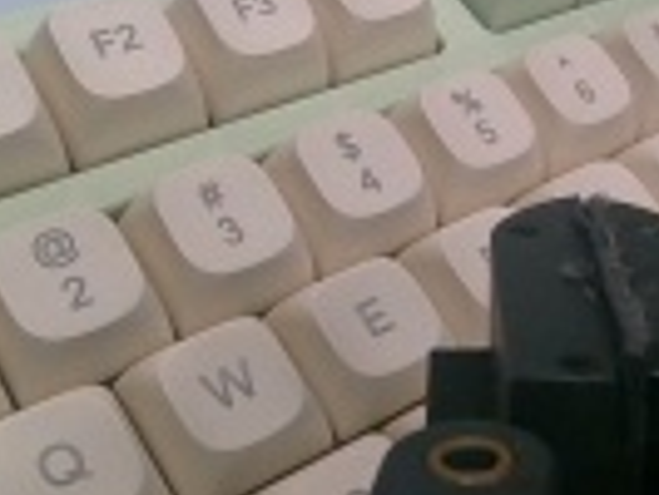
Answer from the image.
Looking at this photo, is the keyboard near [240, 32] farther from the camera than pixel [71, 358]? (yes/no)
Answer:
yes
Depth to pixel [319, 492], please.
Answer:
approx. 11.2 cm
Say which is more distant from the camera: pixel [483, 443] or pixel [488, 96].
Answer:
pixel [488, 96]
